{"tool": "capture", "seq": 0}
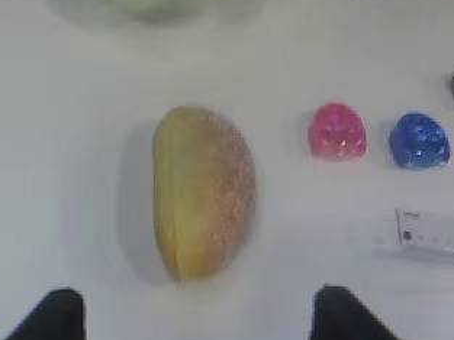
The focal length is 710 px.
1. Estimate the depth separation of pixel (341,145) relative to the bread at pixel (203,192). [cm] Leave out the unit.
9.5
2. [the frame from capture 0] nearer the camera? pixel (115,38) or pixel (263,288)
pixel (263,288)
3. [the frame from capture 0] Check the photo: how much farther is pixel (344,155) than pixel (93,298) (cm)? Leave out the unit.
8.3
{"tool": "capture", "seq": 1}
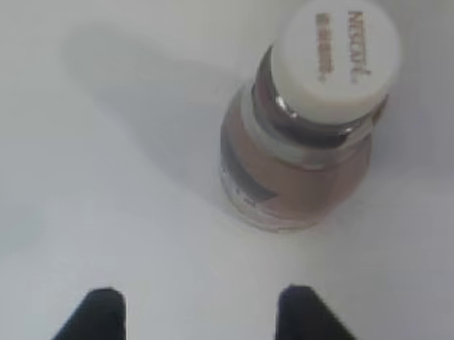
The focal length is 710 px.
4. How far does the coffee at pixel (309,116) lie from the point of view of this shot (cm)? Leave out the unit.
19.1
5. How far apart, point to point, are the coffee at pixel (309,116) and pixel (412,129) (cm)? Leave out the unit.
17.0
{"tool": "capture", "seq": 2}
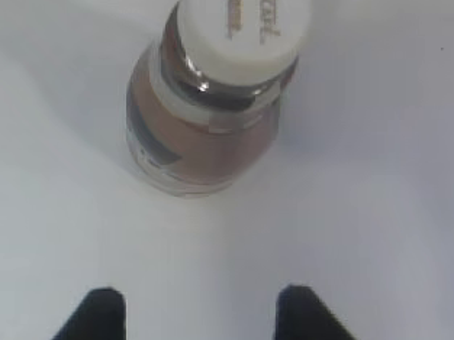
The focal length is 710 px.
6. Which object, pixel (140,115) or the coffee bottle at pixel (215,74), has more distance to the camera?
pixel (140,115)
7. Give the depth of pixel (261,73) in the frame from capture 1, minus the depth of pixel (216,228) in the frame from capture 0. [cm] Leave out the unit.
-19.3
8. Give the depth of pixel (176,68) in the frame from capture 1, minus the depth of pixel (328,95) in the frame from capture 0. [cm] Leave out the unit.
-18.3
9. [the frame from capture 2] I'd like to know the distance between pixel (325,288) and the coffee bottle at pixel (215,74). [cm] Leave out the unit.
17.6
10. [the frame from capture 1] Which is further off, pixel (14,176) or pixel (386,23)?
pixel (14,176)
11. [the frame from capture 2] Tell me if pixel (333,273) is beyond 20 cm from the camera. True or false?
True
